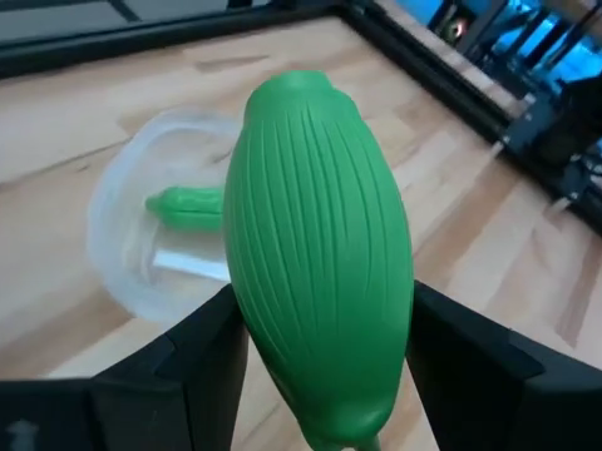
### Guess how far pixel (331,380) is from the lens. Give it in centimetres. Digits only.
7.8

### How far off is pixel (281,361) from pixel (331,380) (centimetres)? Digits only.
1.0

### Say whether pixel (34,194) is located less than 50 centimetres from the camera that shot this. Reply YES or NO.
YES.

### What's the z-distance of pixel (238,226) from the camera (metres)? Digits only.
0.083

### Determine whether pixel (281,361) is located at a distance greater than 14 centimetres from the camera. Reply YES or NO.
NO.

